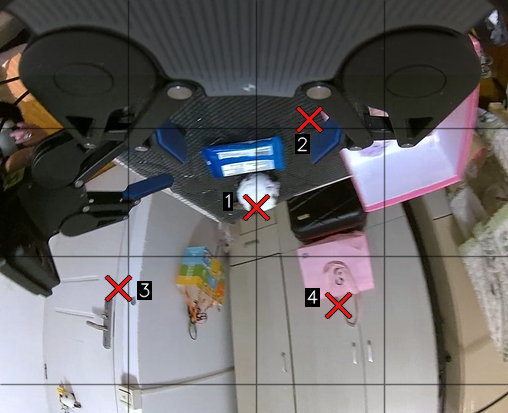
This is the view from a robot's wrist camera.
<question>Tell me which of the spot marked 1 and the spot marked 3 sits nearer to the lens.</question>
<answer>The spot marked 1</answer>
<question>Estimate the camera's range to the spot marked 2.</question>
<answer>0.348 meters</answer>
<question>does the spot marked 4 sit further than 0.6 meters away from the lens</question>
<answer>Yes</answer>
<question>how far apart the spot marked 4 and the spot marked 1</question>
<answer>0.814 meters</answer>
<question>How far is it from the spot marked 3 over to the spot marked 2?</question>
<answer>0.913 meters</answer>
